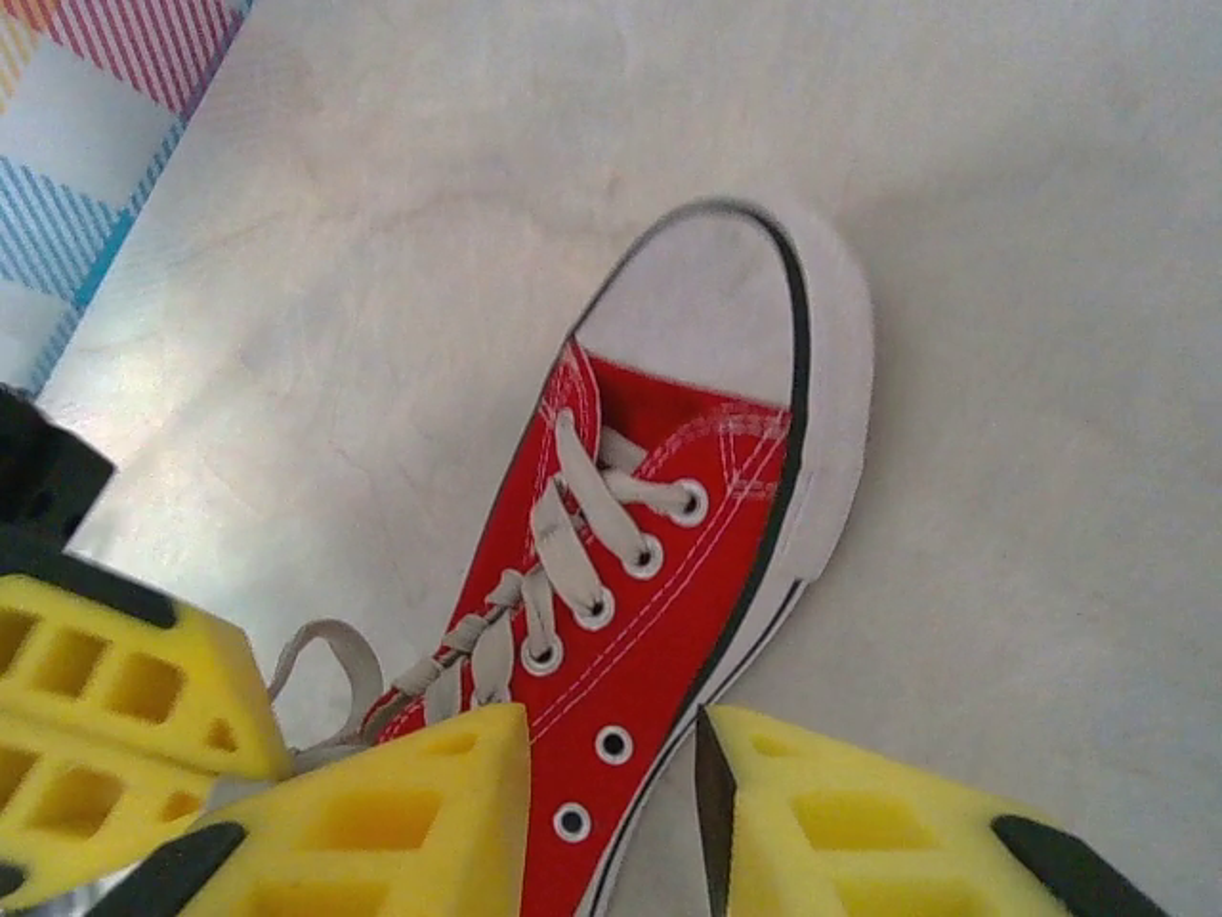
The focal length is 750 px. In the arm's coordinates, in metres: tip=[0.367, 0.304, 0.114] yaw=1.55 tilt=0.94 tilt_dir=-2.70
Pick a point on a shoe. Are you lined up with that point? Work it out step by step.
Shoe: at (669, 514)
Spot straight below the gripper: (839, 737)
Error right in the picture: about -0.020 m
Error up in the picture: about 0.046 m
Picture right, in the arm's axes = (cos(yaw), sin(yaw)) = (cos(1.55), sin(1.55)) = (0.021, 1.000)
Picture up, in the arm's axes = (-sin(yaw), cos(yaw)) = (-1.000, 0.021)
Move = error right * picture right + error up * picture up = -0.020 * (0.021, 1.000) + 0.046 * (-1.000, 0.021) = (-0.046, -0.019) m
New position = tip + move = (0.367, 0.304) + (-0.046, -0.019) = (0.321, 0.285) m
Distance to move = sqrt((-0.046)^2 + (-0.019)^2) = 0.050 m
Lined up (within 0.02 m)? 0.050 >= 0.02, so no
